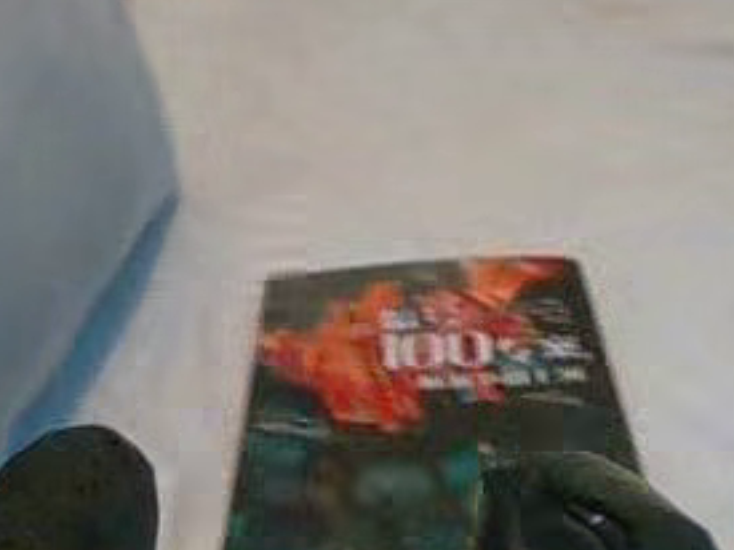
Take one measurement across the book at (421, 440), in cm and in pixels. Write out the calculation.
Real size ≈ 14.6 cm
Opposite edges: (244, 440), (631, 440)
Size in pixels = 631 − 244 = 387 px
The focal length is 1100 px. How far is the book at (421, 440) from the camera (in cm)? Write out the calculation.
Distance = focal length × real size / size in pixels = 1100 × 14.6 / 387 = 41.5 cm
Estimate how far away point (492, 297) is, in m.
0.486
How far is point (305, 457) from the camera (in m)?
0.419
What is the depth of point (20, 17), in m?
0.424
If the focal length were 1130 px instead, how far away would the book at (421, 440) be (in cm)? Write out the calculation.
Distance = focal length × real size / size in pixels = 1130 × 14.6 / 387 = 42.6 cm
